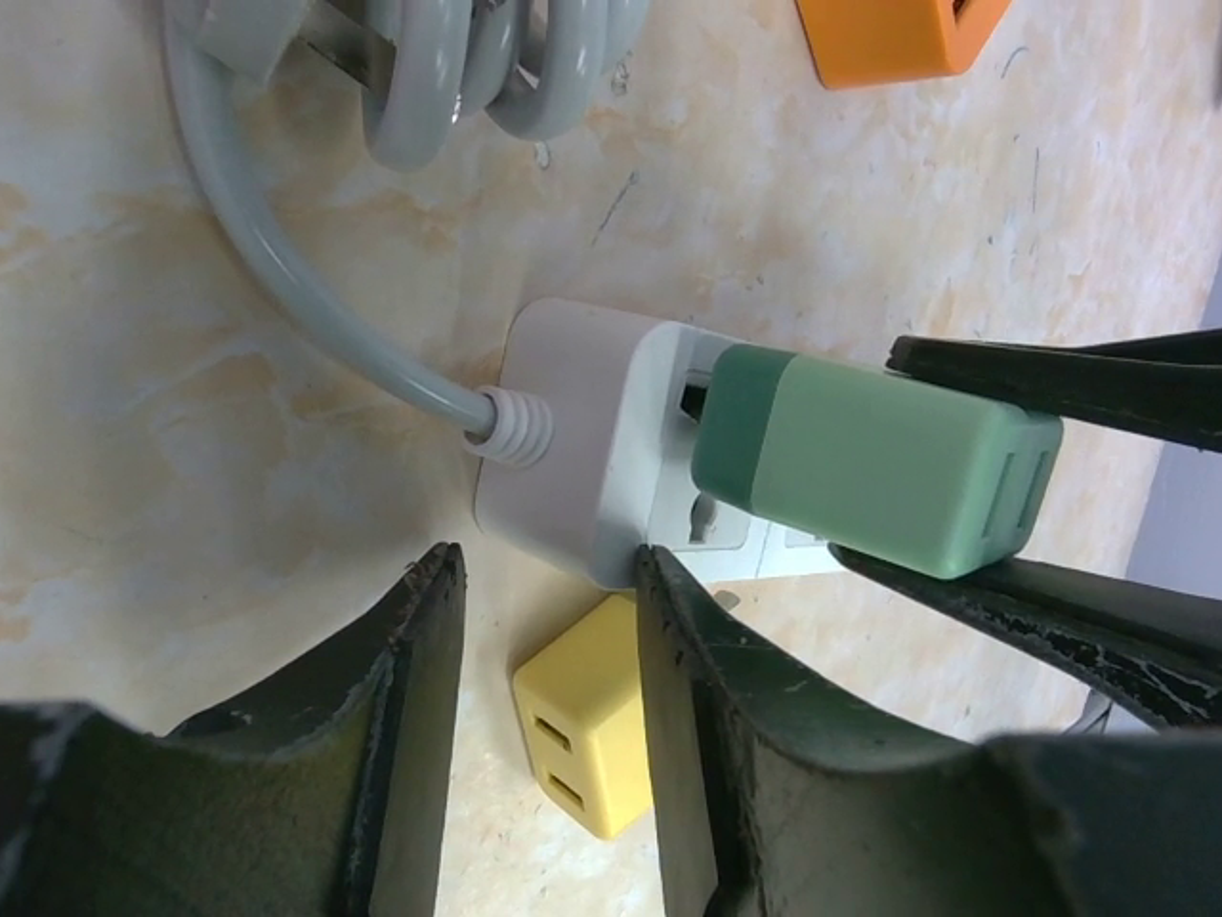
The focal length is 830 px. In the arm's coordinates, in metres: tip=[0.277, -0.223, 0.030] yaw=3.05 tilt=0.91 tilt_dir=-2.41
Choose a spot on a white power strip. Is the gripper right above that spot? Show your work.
White power strip: at (598, 501)
Where the gripper would land: (548, 565)
Gap right in the image ≈ 0.002 m
Gap up in the image ≈ 0.014 m
Image right, in the arm's axes = (cos(yaw), sin(yaw)) = (cos(3.05), sin(3.05)) = (-0.996, 0.091)
Image up, in the arm's axes = (-sin(yaw), cos(yaw)) = (-0.091, -0.996)
Move = gap right × image right + gap up × image up = 0.002 × (-0.996, 0.091) + 0.014 × (-0.091, -0.996) = (-0.003, -0.014) m
New position = tip + move = (0.277, -0.223) + (-0.003, -0.014) = (0.274, -0.237) m
Distance to move = √((-0.003)² + (-0.014)²) = 0.014 m
Lined up (within 0.02 m)? 0.014 < 0.02, so yes
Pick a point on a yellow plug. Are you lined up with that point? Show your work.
Yellow plug: at (577, 686)
Where the gripper would land: (548, 565)
Gap right in the image ≈ 0.012 m
Gap up in the image ≈ -0.031 m
Image right, in the arm's axes = (cos(yaw), sin(yaw)) = (cos(3.05), sin(3.05)) = (-0.996, 0.091)
Image up, in the arm's axes = (-sin(yaw), cos(yaw)) = (-0.091, -0.996)
Move = gap right × image right + gap up × image up = 0.012 × (-0.996, 0.091) + (-0.031) × (-0.091, -0.996) = (-0.009, 0.032) m
New position = tip + move = (0.277, -0.223) + (-0.009, 0.032) = (0.268, -0.191) m
Distance to move = √((-0.009)² + 0.032²) = 0.033 m
Lined up (within 0.02 m)? 0.033 ≥ 0.02, so no
